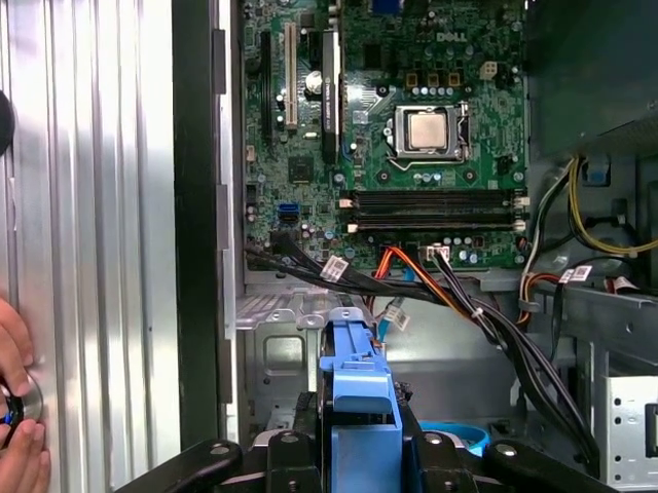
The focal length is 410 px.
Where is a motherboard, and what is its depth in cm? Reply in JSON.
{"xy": [385, 107], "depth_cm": 35.2}
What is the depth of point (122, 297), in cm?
36.8
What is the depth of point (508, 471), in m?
0.10
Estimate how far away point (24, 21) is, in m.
0.36
